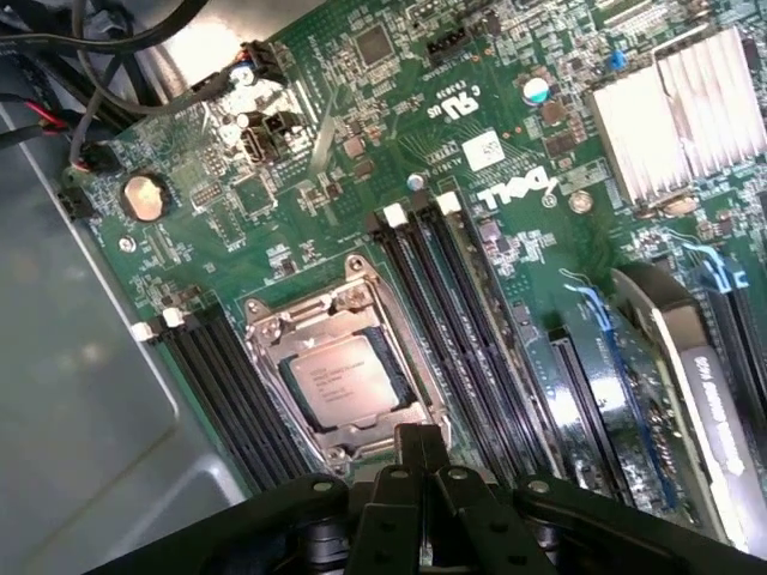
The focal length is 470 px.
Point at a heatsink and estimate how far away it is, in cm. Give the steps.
Pixel: (680, 120)
Endpoints: (658, 60), (708, 176)
Apparent size = √((708 - 658)² + (176 - 60)²) = 126 px
Actual size ≈ 4.2 cm
Depth = focal length · actual size / apparent size = 470 · 4.2 / 126 = 15.7 cm
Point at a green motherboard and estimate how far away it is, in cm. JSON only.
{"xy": [429, 156], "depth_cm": 18.6}
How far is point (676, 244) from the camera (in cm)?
17.7
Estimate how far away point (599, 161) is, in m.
0.173
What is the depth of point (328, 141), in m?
0.192
